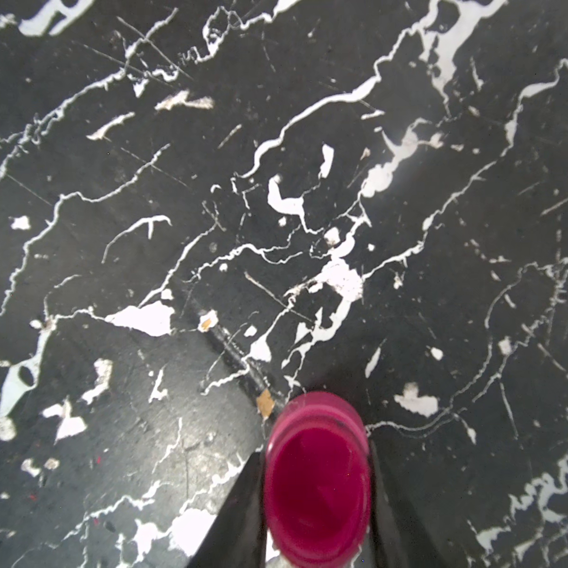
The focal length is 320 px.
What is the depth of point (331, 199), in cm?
11.1
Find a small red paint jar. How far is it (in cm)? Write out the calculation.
Pixel: (316, 464)
Endpoints: (264, 479), (370, 479)
Span in the image = 370 - 264 = 106 px
True span ≈ 2.7 cm
Distance = focal length · true span / span in the image = 320 · 2.7 / 106 = 8.2 cm
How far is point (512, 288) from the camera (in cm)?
10.9
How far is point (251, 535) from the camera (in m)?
0.065
